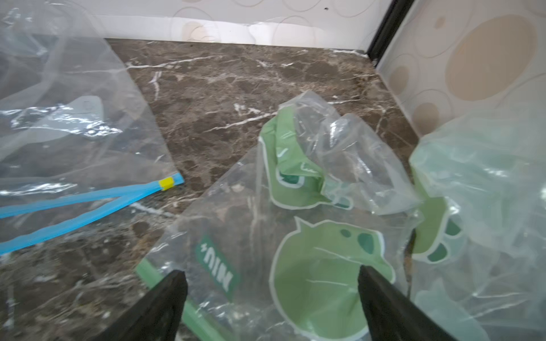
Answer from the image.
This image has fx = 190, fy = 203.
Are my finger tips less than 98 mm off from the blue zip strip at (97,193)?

No

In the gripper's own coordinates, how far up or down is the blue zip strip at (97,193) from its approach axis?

Down by 31 mm

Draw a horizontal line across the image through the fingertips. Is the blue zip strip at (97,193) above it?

Yes

